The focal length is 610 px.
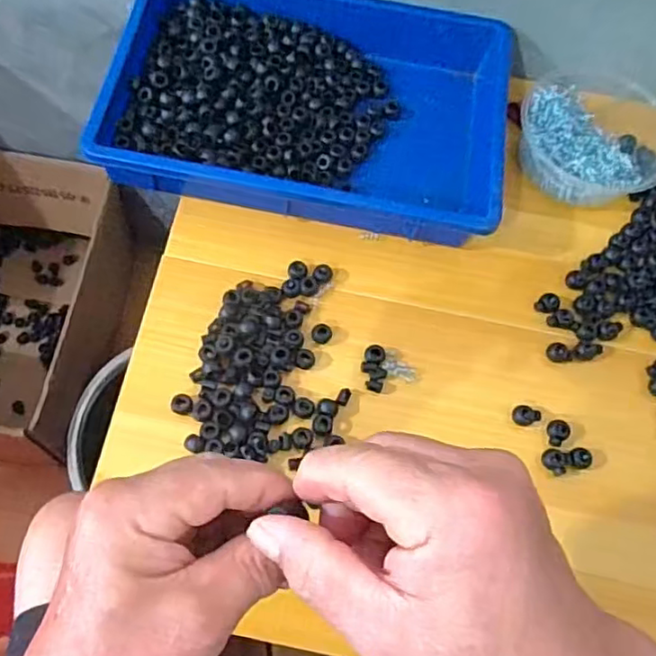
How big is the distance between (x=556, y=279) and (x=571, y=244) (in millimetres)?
49

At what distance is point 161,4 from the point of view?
61.0cm

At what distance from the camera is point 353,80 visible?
63.5 centimetres

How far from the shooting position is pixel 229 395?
0.497 meters

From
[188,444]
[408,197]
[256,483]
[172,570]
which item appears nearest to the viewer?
[172,570]

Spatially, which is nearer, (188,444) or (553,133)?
(188,444)

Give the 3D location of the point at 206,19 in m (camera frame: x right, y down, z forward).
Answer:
(-0.121, -0.303, 0.612)

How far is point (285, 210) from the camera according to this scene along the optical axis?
1.843 feet

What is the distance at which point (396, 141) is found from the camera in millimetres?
617

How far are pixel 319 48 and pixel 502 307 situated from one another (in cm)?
31.9

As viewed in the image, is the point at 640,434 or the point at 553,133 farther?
the point at 553,133

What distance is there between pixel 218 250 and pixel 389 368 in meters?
0.186

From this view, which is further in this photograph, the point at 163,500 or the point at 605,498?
the point at 605,498

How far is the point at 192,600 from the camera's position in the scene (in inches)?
8.11

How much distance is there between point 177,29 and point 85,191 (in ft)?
1.484

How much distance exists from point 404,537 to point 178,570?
0.082 m

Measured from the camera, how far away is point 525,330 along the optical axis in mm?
560

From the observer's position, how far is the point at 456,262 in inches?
22.84

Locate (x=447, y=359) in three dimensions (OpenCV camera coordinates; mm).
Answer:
(102, 28, 547)

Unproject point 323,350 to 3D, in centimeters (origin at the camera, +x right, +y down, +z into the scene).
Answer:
(-0.5, 2.0, 53.2)

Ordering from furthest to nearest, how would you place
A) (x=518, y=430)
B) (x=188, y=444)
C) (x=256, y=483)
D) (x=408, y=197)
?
(x=408, y=197), (x=518, y=430), (x=188, y=444), (x=256, y=483)

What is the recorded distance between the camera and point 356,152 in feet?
1.991

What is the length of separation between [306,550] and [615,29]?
59.1 cm
